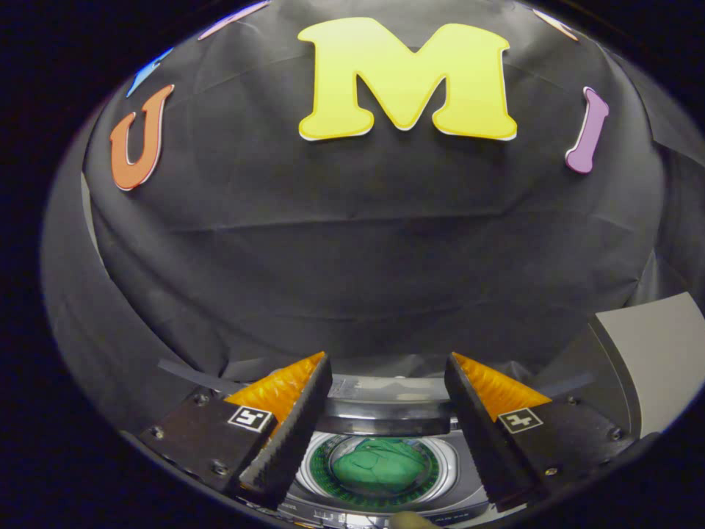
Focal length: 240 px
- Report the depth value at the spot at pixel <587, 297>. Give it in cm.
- The spot at pixel <587, 297> sits about 49 centimetres away.
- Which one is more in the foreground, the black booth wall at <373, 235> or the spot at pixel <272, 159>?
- It's the spot at pixel <272, 159>.
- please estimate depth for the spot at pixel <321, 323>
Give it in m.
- That's 0.61 metres.
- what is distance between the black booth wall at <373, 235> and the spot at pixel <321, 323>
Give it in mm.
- 321 millimetres
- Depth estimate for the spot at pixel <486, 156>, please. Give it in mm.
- It's roughly 316 millimetres from the lens.
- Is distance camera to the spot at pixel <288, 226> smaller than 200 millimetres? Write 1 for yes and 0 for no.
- 0
